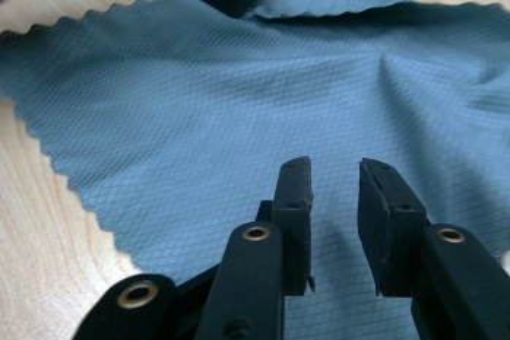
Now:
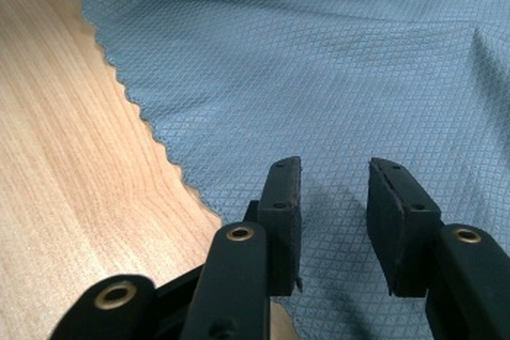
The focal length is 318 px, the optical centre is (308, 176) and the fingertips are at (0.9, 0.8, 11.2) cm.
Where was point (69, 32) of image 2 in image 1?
out of view
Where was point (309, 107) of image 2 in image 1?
[233, 154]
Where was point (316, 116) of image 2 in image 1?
[240, 162]
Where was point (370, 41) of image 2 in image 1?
[283, 80]
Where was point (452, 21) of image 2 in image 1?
[358, 50]
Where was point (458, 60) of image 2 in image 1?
[369, 86]
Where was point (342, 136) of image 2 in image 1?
[265, 179]
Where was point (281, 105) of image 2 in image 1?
[206, 156]
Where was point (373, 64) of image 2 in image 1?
[289, 102]
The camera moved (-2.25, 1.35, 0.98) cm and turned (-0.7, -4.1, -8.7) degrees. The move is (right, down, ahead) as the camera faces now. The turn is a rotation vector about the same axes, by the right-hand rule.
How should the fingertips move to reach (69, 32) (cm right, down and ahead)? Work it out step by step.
In image 1: out of view, so can't triangulate
Estimated depth ≈ 16.0 cm
Right of the camera ≈ -12.2 cm
Down from the camera ≈ -7.3 cm
From the fingertips = (right, down, depth) − fingertips = (-12.2, -7.3, 16.0) − (0.9, 0.8, 11.2) = (-13.1, -8.1, 4.8) cm
Between the fingers? no
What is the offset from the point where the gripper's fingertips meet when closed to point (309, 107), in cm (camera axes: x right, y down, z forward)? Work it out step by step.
In image 1: (233, 154)
Lens distortion: small
With the camera's turn undone = (233, 154) rotated by (0.7, 4.1, 8.7) degrees = (261, 141)
Shift in x = 261 − 309 = -48 px
Pixels from centre = 261 − 308 = -47 px
Depth = (focal length × move right − pixels from centre × move ahead) / shift = (318 × (-2.25) − (-47) × 0.98) / (-48) = (-715.5 − (-46.06)) / (-48) = -669.44 / (-48) = 13.9 cm
Right of the camera = (x − centre x) × depth / focal length = (309 − 308) × 13.9 / 318 = 0.0 cm
Down from the camera = (y − centre y) × depth / focal length = (107 − 176) × 13.9 / 318 = -3.0 cm
From the fingertips = (right, down, depth) − fingertips = (0.0, -3.0, 13.9) − (0.9, 0.8, 11.2) = (-0.9, -3.8, 2.7) cm
Between the fingers? no
